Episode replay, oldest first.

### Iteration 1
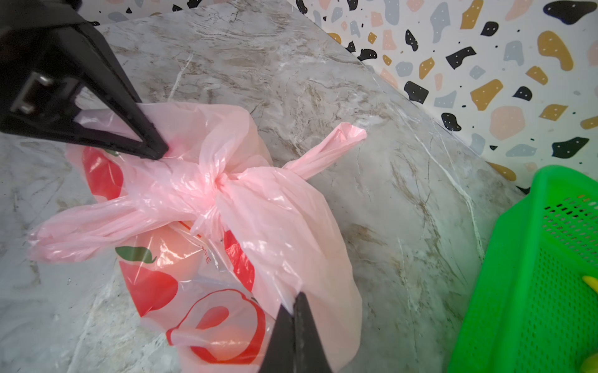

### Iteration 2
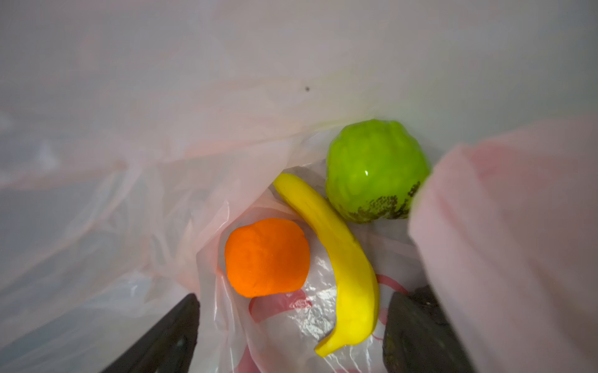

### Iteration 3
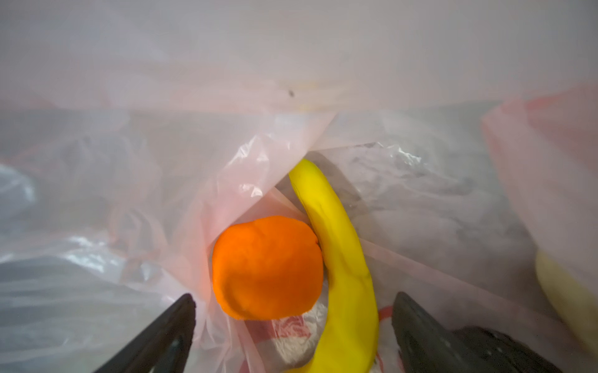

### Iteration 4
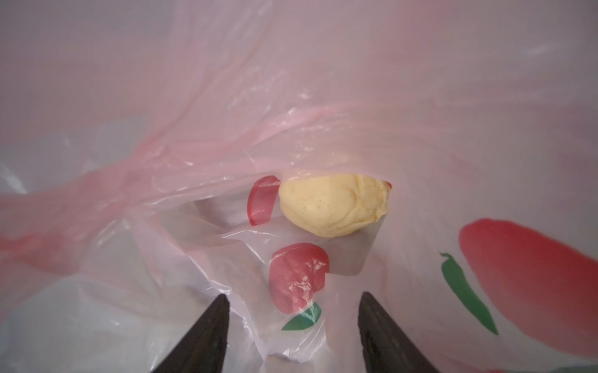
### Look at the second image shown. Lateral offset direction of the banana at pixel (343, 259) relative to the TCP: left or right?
right


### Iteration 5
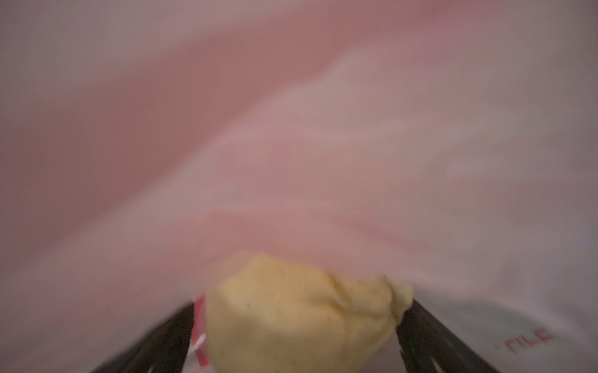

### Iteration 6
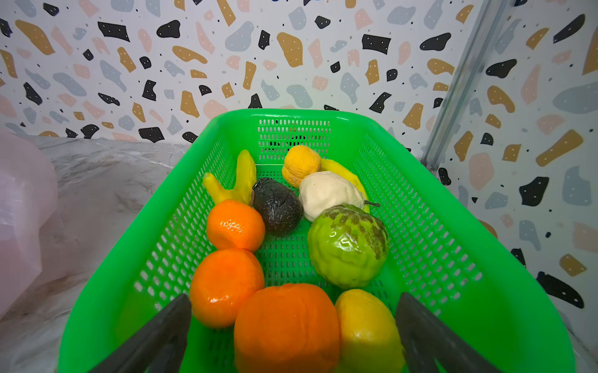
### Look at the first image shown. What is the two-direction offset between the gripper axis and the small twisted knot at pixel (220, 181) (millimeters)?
left: 49; up: 25

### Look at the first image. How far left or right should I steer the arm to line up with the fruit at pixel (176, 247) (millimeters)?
left: 96

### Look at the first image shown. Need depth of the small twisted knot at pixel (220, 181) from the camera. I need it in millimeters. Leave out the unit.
144

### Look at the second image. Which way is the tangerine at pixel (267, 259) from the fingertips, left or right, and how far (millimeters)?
left: 18

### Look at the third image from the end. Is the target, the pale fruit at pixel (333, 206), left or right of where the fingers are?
right

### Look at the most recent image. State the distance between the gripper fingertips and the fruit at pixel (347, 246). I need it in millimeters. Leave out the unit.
95

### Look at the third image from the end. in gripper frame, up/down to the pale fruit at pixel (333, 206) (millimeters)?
up: 2

